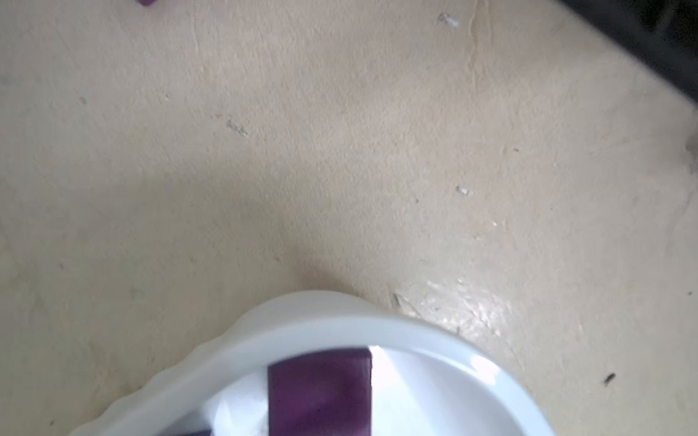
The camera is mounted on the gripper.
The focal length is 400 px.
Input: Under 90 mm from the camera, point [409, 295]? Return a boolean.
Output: False
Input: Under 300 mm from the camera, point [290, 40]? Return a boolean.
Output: True
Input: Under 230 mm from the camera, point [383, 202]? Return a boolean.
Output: True
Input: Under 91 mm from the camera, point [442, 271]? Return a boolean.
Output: False
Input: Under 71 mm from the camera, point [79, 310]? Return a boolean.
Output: False
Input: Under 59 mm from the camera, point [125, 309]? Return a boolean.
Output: False
